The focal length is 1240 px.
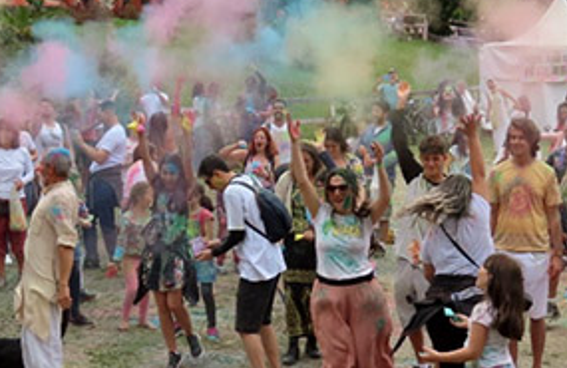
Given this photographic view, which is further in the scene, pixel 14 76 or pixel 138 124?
pixel 14 76

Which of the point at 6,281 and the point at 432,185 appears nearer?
the point at 432,185

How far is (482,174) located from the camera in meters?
7.18

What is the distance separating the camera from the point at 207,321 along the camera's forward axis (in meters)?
10.1

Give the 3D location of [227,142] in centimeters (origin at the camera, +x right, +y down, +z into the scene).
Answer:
(-61, -46, 1363)

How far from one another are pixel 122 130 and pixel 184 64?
3.00m

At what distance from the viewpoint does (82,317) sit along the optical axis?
10.4 m

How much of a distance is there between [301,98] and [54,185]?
32.8 feet

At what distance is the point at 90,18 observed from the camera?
2375 cm

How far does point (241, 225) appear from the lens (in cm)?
797

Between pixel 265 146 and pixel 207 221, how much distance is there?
104 centimetres

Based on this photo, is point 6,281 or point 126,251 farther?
point 6,281

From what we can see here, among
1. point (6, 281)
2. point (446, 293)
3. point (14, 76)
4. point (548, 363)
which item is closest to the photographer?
point (446, 293)

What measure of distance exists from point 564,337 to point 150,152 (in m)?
3.59

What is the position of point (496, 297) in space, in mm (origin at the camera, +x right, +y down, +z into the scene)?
(1007, 536, 5880)

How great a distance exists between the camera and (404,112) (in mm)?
9755

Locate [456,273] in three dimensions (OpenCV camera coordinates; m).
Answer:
(0.95, 0.49, 6.86)

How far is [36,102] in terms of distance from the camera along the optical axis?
14.3m

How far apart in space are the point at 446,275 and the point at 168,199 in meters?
2.89

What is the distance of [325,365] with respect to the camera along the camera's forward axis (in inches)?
282

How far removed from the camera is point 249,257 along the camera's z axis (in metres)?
7.87

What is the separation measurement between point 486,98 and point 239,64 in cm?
608

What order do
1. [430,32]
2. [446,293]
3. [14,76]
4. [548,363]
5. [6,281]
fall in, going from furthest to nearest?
[430,32], [14,76], [6,281], [548,363], [446,293]
